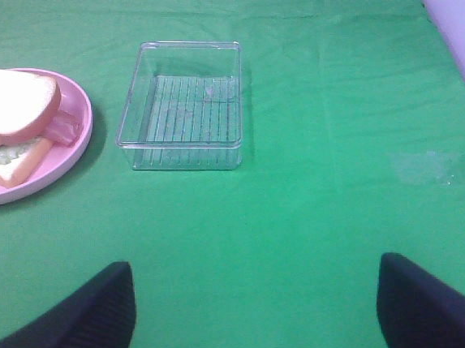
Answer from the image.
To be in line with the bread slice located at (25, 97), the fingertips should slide 24.0 cm left.
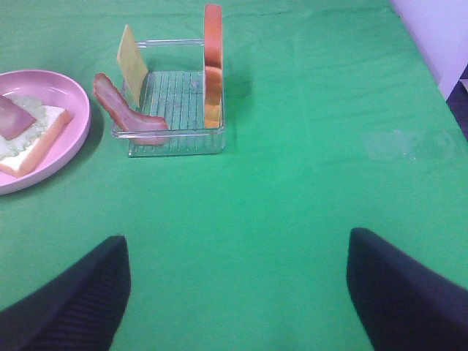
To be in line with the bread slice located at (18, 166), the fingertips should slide 24.0 cm left.
